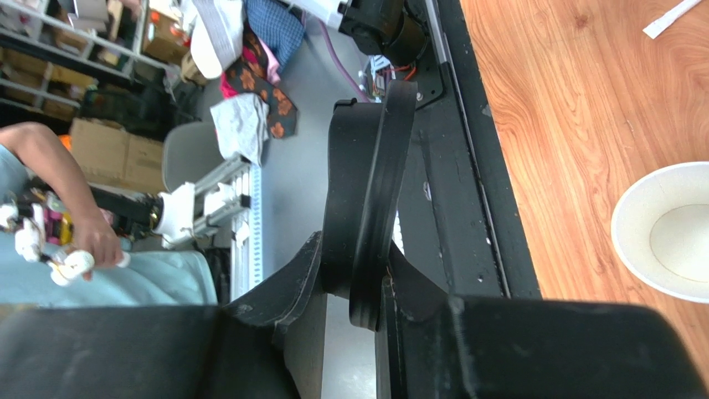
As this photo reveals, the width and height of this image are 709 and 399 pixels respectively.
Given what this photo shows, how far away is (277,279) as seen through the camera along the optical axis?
93 millimetres

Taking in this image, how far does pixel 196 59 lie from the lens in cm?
83.2

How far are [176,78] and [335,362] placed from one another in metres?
3.97

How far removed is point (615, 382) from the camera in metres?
0.03

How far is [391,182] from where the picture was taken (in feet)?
0.31

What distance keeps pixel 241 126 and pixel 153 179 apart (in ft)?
10.42

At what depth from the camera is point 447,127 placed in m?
0.47

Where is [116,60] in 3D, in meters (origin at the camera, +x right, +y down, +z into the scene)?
(-2.427, -1.429, 3.676)

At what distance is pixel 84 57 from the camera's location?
360.1 cm

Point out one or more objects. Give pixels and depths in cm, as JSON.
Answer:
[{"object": "small paper cup", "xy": [670, 228], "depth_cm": 29.8}, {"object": "wooden table", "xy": [582, 92], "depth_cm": 36.8}]

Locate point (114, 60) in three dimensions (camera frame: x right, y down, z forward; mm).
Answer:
(-2446, -1432, 3670)

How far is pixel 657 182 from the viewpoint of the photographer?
0.819ft

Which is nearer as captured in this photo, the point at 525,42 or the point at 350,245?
the point at 350,245

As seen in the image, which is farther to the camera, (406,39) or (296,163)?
(296,163)

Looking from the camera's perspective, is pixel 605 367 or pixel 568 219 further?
pixel 568 219

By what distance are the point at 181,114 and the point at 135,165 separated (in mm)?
666

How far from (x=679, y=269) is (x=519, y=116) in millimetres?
209

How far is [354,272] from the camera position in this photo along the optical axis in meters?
0.10
